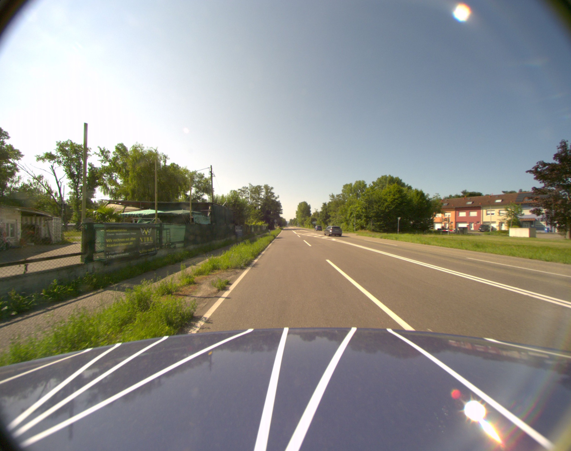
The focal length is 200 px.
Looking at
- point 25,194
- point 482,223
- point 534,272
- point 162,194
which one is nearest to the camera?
point 534,272

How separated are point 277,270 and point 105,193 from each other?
28.2 metres

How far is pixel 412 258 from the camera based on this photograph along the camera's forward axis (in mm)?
9252

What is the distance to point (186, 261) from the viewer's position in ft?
34.3

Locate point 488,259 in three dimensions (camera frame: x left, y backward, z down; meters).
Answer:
(-9.70, -9.63, 1.53)

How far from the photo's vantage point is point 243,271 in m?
7.26

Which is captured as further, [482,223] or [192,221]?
[482,223]

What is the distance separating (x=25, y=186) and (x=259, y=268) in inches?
2885

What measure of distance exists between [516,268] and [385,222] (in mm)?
32420

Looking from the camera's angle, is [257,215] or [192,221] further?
[257,215]

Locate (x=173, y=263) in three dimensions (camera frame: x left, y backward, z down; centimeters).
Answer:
(528, -936, 164)

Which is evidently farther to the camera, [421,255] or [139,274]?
[421,255]

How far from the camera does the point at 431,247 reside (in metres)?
15.1

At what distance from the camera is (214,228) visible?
15.6 m

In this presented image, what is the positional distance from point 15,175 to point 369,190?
8128 centimetres

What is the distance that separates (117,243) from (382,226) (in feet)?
133

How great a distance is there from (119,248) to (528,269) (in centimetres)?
1477

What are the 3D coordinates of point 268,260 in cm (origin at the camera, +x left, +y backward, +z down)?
(86, -955, 158)

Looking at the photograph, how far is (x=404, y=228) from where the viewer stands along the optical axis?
38.2 m

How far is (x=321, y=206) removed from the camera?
7851 centimetres

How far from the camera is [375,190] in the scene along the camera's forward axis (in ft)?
145

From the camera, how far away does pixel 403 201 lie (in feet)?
123

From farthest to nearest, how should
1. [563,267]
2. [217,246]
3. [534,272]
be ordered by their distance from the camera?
[217,246], [563,267], [534,272]
